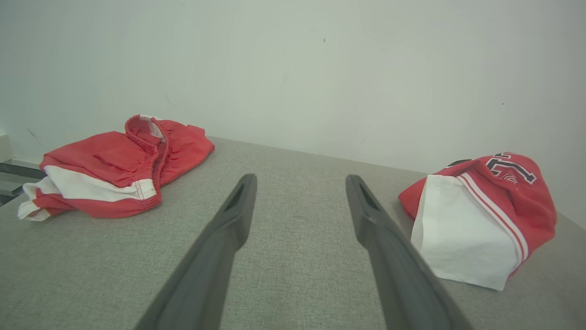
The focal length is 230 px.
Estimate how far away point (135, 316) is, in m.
0.17
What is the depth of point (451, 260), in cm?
24.3
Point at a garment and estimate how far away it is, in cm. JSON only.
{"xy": [481, 209], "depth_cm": 25.8}
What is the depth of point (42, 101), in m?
0.63
